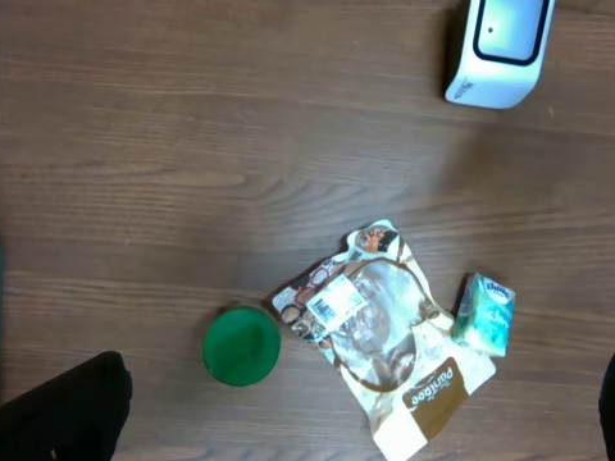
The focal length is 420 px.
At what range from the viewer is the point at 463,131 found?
0.475 m

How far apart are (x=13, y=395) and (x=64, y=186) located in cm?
21.1

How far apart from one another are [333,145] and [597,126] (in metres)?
0.332

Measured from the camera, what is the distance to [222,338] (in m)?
0.358

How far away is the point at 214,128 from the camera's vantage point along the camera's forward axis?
461 mm

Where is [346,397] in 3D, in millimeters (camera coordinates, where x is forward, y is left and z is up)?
(442, -42, -179)

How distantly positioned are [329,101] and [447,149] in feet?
0.480

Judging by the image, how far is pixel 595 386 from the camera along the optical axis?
0.456m

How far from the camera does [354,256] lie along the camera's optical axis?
442 mm

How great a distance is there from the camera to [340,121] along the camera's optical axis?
0.469 meters

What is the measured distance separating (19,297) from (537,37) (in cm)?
59.1

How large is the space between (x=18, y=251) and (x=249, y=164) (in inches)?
9.70

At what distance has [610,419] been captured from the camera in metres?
0.084

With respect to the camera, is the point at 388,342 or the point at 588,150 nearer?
the point at 388,342

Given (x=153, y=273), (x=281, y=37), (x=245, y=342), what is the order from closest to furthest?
(x=245, y=342) < (x=153, y=273) < (x=281, y=37)

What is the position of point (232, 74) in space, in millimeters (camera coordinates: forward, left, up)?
(468, 82, 172)

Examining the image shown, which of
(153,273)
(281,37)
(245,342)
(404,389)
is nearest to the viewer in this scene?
(245,342)

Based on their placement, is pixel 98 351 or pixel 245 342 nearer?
pixel 245 342

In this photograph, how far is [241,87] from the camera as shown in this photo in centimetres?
46.7

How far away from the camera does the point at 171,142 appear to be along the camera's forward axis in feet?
1.500

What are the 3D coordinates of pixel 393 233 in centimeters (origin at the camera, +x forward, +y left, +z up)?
(44.9, -9.5, -0.3)

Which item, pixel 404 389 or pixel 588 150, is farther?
pixel 588 150

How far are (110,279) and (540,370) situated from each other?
1.576ft
